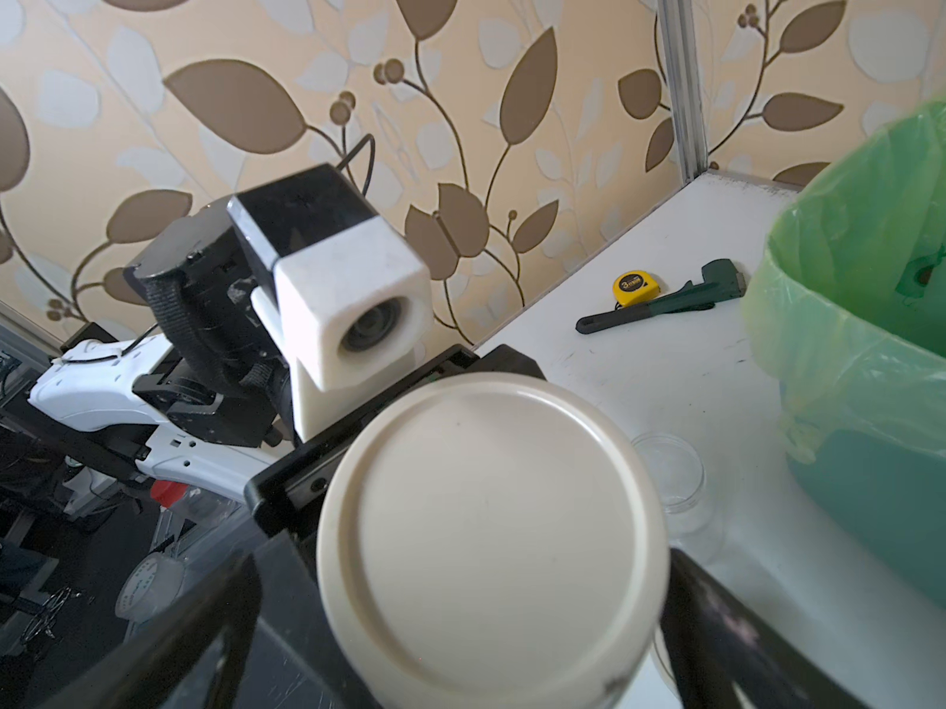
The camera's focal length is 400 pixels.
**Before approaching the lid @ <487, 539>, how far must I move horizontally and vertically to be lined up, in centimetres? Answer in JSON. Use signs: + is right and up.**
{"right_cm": 0.8, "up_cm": 0.8}

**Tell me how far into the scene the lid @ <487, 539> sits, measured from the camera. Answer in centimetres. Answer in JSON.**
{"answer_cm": 9.4}

